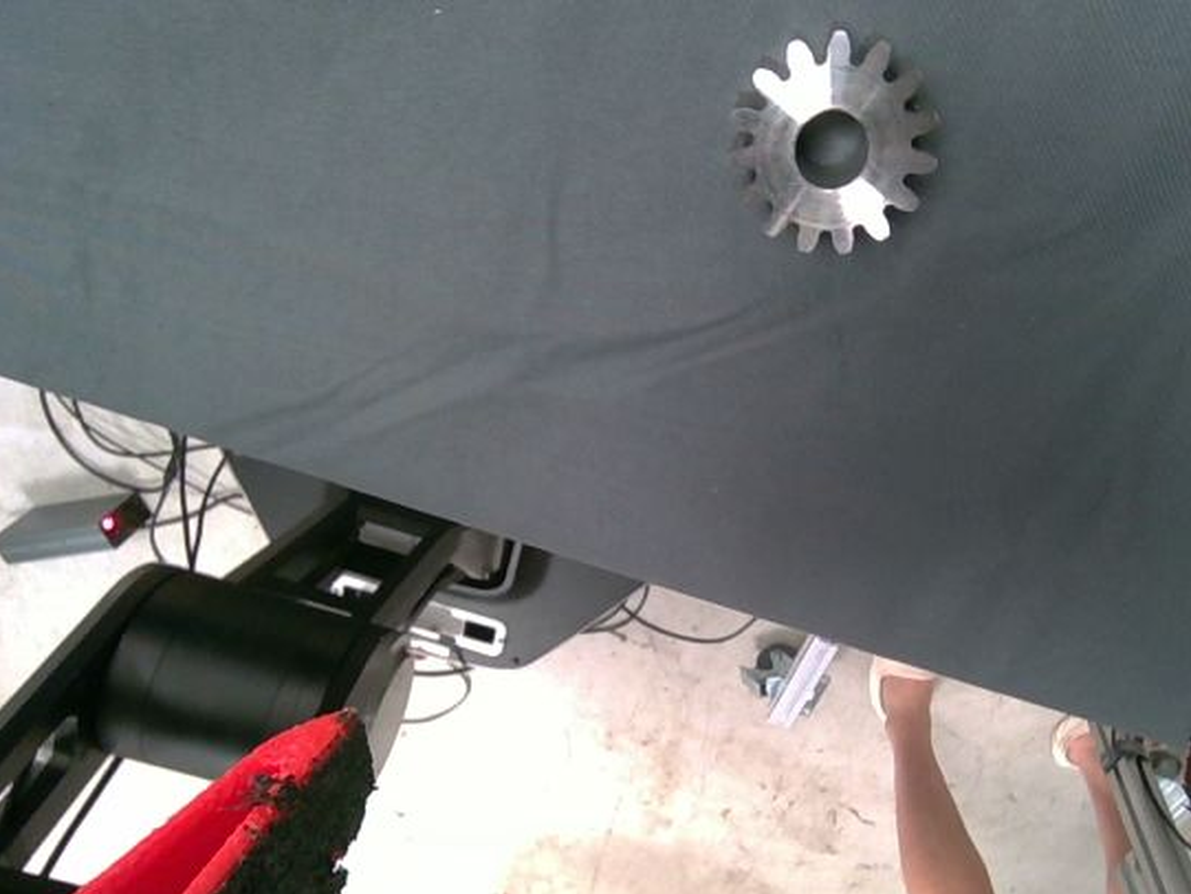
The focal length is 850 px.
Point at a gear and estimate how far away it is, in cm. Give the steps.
Location: (844, 86)
Endpoints: (753, 173), (915, 109)
Size in the image = √((915 - 753)² + (173 - 109)²) = 174 px
Physical size ≈ 3.4 cm
Depth = focal length × physical size / size in the image = 850 × 3.4 / 174 = 16.6 cm
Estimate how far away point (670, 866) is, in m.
1.979
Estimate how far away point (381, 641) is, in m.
0.551
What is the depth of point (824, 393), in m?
0.228
